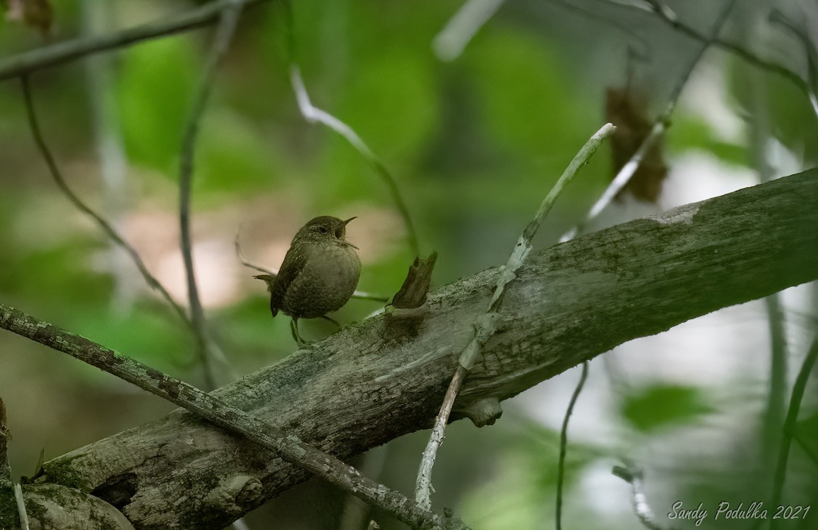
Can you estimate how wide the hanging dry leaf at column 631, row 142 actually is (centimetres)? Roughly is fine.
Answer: 5 cm.
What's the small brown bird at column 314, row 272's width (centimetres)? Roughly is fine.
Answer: 6 cm.
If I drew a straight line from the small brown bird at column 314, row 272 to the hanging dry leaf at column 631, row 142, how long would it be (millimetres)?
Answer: 337 mm.
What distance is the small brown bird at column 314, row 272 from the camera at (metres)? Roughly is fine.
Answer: 0.61 m.
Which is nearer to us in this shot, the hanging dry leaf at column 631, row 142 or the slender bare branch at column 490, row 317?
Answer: The slender bare branch.
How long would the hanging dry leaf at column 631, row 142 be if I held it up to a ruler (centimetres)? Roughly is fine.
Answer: 11 cm.
